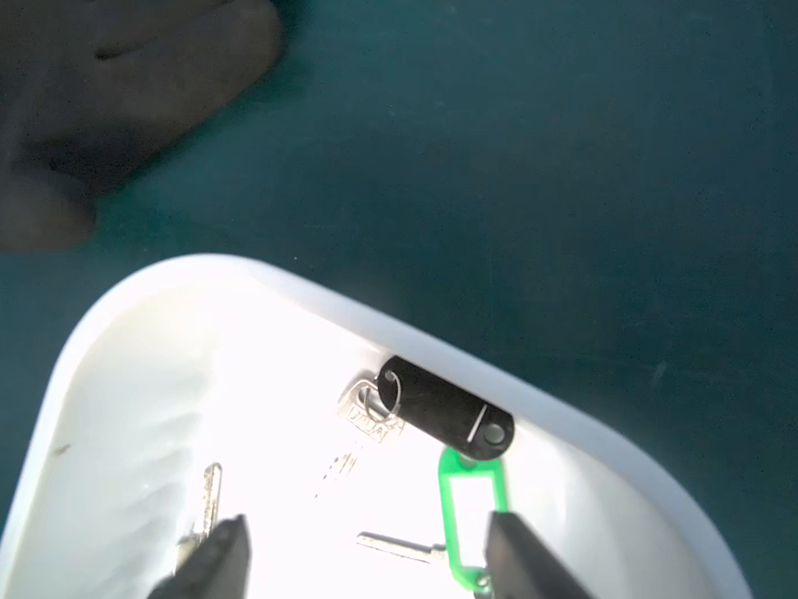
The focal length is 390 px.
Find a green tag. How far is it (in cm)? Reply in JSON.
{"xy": [472, 482], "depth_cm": 13.3}
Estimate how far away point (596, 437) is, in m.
0.069
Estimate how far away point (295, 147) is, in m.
0.150
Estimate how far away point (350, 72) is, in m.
0.144
